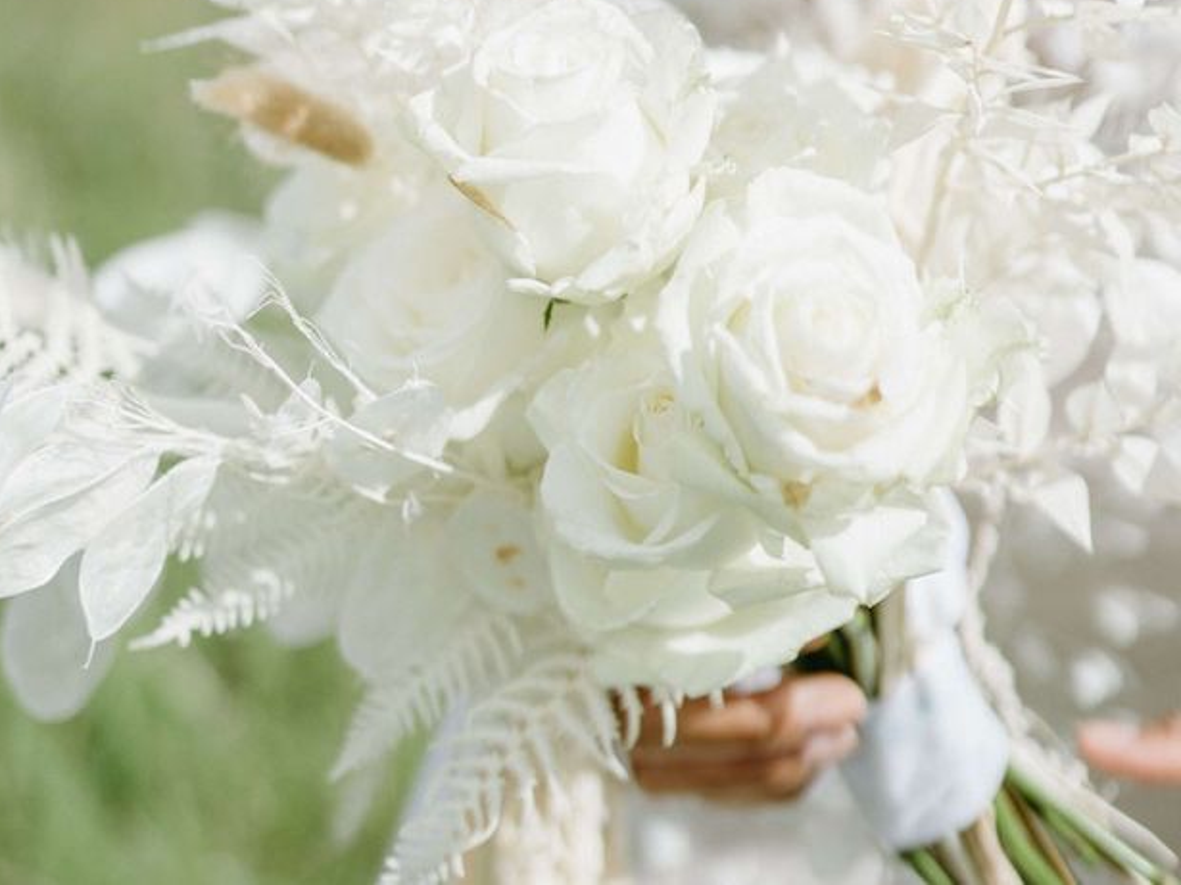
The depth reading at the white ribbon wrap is 761 mm.
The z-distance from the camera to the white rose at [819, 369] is 631 mm.
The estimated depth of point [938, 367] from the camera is 642 mm.
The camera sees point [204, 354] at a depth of 748 mm.
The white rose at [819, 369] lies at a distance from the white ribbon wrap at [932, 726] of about 176 mm.
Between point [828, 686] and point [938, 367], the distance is 166 mm.
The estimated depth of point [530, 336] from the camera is 697 mm.
